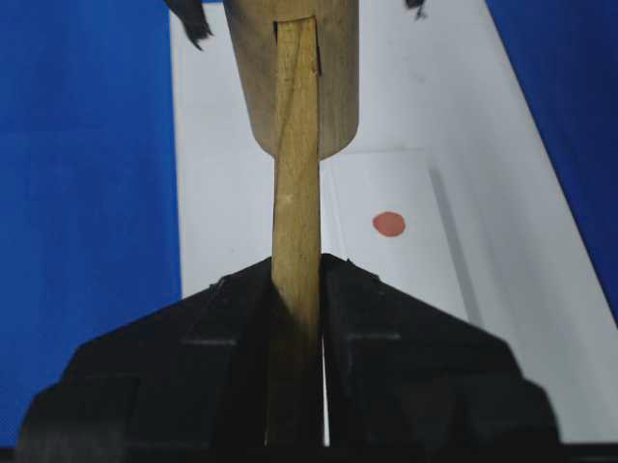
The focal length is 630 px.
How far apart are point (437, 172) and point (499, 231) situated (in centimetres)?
4.9

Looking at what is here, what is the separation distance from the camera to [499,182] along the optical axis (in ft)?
1.19

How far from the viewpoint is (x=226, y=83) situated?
0.40m

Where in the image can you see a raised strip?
(449, 242)

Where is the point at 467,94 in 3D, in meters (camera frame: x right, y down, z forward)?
(0.103, -0.093, 0.396)

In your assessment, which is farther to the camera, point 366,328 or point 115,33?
point 115,33

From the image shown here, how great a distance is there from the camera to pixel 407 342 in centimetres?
8.7

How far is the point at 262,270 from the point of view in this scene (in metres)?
0.13

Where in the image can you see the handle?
(296, 193)

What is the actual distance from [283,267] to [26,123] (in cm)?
31.0

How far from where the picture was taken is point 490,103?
1.287ft

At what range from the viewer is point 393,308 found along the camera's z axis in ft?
0.33

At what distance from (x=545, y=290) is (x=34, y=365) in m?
0.26

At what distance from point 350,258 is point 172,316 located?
229 mm

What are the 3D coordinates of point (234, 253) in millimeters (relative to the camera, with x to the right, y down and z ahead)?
(-38, 7, 336)

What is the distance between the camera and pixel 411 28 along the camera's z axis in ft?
1.39

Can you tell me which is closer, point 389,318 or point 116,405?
point 116,405

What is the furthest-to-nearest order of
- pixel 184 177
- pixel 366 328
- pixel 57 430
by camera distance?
1. pixel 184 177
2. pixel 366 328
3. pixel 57 430

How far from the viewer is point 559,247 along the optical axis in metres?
0.34
